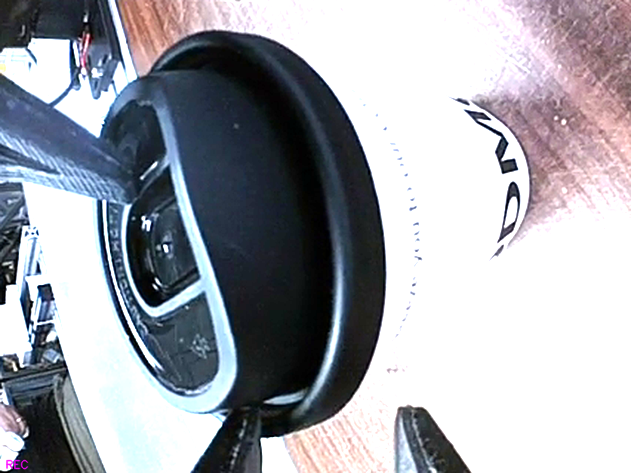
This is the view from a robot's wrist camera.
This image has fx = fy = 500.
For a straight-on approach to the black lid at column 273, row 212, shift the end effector 1 centimetre left and 5 centimetres up.
